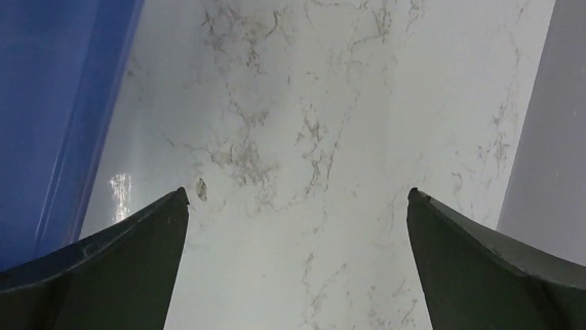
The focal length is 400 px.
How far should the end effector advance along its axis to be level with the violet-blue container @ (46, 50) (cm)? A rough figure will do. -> 5 centimeters
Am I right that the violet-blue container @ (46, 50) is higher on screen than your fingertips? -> Yes
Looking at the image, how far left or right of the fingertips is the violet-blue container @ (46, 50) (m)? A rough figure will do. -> Left by 0.10 meters
